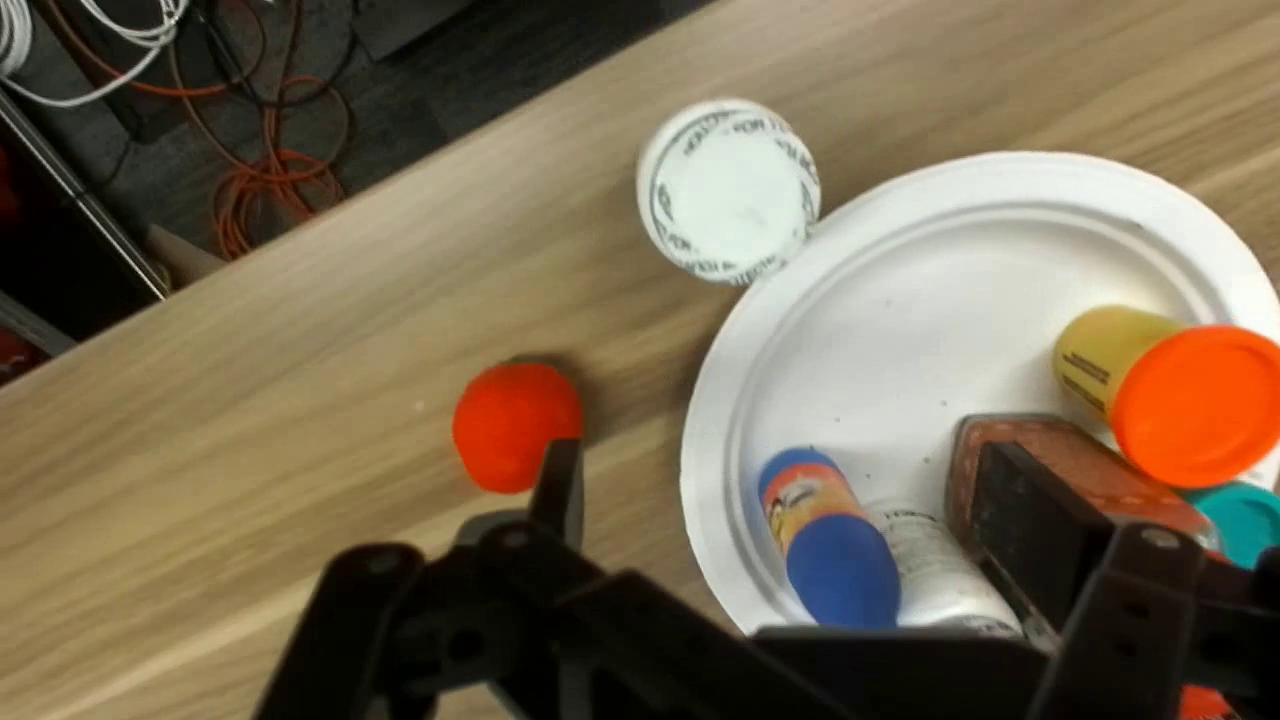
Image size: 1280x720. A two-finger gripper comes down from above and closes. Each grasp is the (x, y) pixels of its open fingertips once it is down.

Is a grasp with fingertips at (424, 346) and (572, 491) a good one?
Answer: Yes

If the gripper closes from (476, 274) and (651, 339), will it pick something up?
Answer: No

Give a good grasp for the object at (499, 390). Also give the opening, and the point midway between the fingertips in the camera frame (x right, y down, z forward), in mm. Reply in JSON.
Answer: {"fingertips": [[436, 375], [603, 443]], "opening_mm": 63, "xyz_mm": [-43, 16, 258]}

